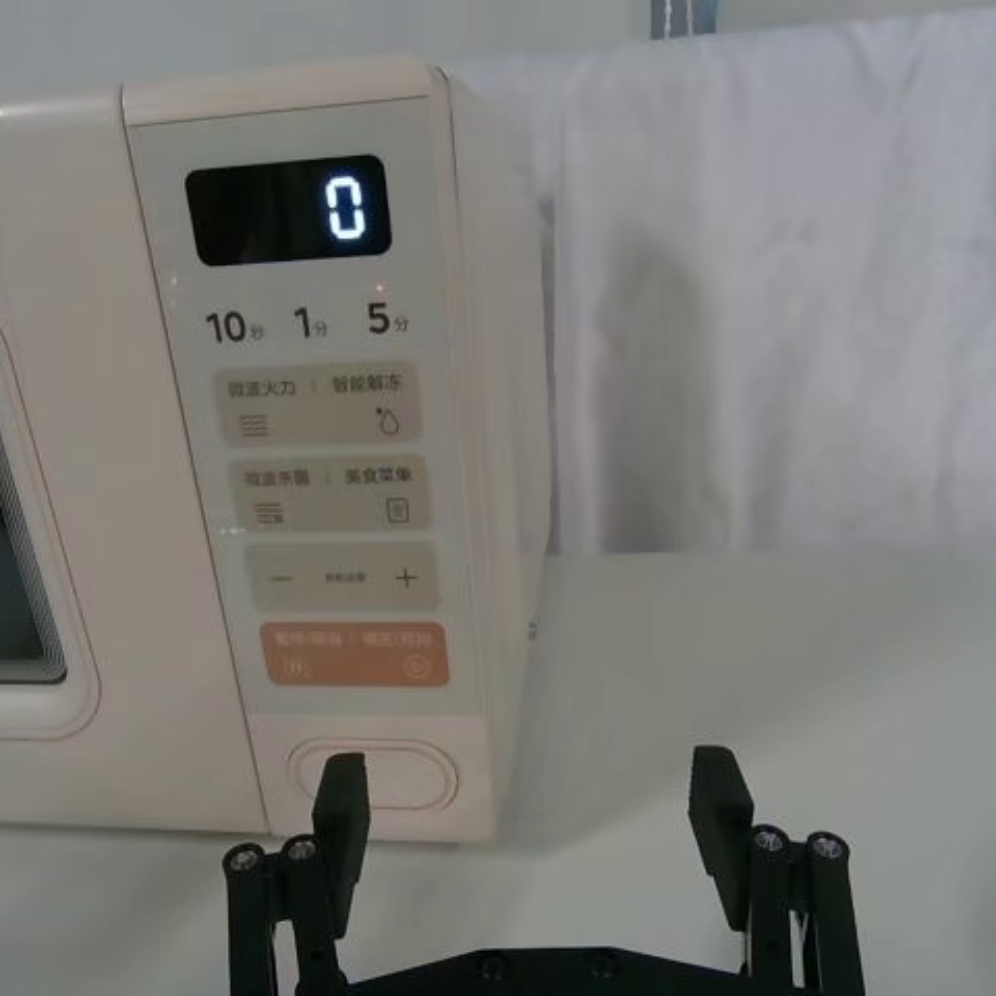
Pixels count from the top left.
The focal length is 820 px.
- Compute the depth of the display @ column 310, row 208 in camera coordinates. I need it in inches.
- about 8.1 inches
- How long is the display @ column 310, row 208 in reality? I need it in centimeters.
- about 5.1 centimeters
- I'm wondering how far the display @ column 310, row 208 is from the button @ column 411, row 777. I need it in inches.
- about 7.0 inches
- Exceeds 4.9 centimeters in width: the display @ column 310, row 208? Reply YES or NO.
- NO
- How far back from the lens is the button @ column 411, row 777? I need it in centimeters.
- about 26.8 centimeters
